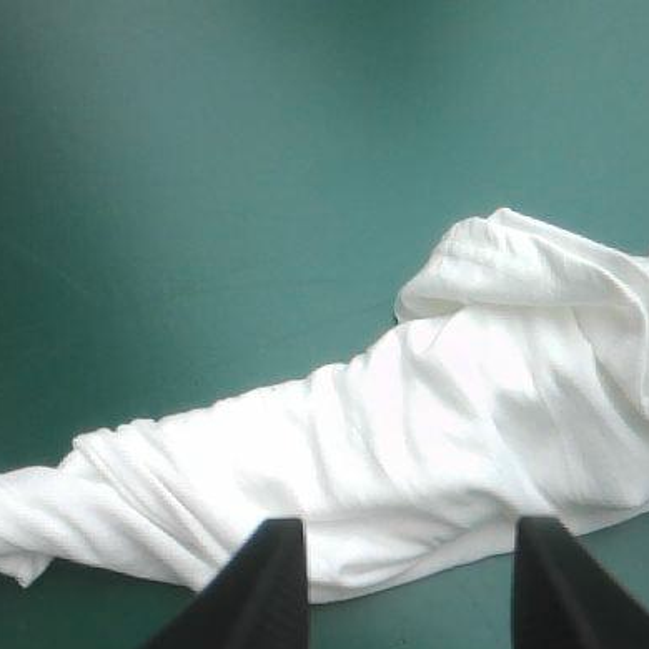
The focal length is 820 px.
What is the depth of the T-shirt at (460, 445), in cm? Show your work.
Real size ≈ 12.3 cm
Endpoints: (406, 285), (497, 553)
Size in the image = √((497 − 406)² + (553 − 285)²) = 283 px
Depth = focal length × real size ÷ size in the image = 820 × 12.3 ÷ 283 = 35.6 cm
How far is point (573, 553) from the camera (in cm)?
10.3
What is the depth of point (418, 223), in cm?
41.1
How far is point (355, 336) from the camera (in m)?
0.389
